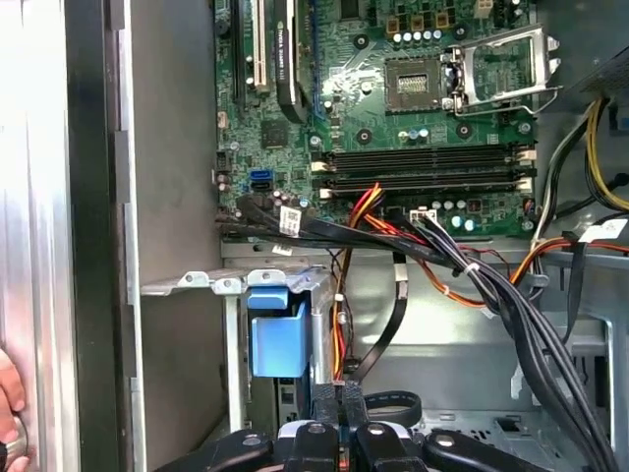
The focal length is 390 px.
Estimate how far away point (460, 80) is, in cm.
28.6
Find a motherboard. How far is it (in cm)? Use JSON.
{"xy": [341, 98], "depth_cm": 30.6}
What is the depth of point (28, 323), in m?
0.37
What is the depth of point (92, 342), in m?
0.17
